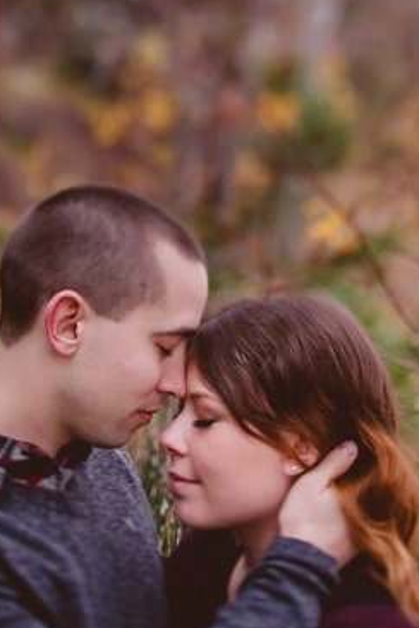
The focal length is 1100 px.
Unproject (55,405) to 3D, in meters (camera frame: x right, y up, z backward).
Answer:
(-0.19, -0.12, -1.38)

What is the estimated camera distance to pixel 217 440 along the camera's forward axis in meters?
1.41

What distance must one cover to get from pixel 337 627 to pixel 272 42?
316 inches

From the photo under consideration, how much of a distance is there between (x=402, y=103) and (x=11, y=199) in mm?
4410

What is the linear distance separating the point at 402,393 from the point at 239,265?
1.86m

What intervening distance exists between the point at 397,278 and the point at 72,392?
12.9ft

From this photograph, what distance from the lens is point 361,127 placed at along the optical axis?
963 cm

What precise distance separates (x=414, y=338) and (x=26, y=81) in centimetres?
627

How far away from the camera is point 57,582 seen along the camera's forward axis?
1.27 metres

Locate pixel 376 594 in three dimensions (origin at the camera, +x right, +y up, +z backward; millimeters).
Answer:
(198, -332, -1340)

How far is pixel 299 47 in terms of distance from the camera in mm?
8053

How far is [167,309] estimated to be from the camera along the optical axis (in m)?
1.42

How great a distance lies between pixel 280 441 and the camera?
1416 mm

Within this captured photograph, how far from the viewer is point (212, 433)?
1.42m

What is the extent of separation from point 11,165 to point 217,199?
5.06 ft

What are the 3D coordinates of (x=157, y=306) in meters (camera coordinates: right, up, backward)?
(-0.07, 0.01, -1.42)

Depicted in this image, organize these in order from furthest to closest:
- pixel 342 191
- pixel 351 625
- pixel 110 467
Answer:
pixel 342 191 > pixel 110 467 > pixel 351 625

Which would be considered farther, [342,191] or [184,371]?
[342,191]

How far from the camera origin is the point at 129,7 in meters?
9.62

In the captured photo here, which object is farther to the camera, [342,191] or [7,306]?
[342,191]

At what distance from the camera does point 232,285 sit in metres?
2.98

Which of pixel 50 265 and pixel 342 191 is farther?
pixel 342 191

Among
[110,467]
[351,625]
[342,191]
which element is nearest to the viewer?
[351,625]
